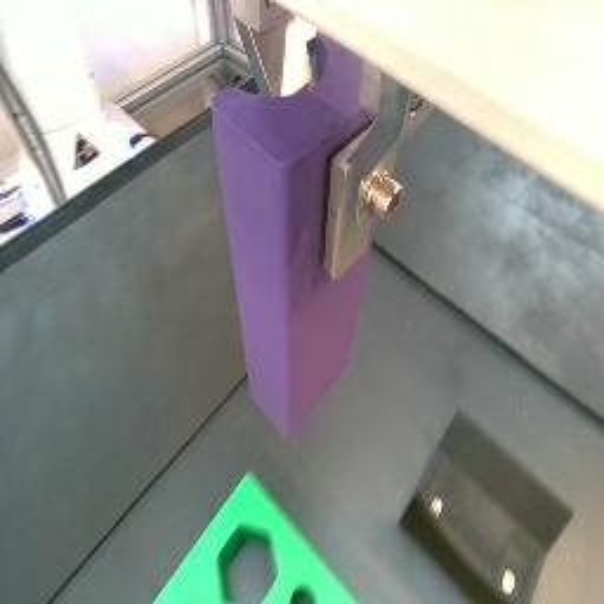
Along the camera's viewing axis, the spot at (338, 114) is 0.131 metres out.
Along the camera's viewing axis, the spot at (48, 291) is 0.337 metres out.
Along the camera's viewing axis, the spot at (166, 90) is 0.851 metres out.
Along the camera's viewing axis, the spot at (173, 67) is 0.866 metres out.
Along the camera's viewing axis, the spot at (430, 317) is 0.499 metres out.
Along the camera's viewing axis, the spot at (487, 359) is 0.467 metres out.
